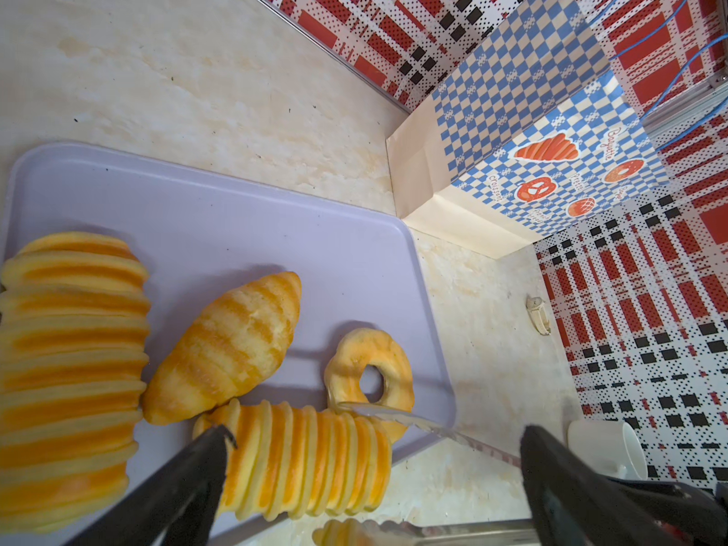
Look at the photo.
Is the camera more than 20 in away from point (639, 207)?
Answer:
Yep.
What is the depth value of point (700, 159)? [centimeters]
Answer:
Approx. 60.4 cm.
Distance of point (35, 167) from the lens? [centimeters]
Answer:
Approx. 21.6 cm.
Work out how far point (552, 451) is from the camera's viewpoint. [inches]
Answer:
Approx. 3.2 in.
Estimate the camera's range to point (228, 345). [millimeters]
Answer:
Approx. 212 mm.
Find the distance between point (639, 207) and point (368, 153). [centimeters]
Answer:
Approx. 64.7 cm.
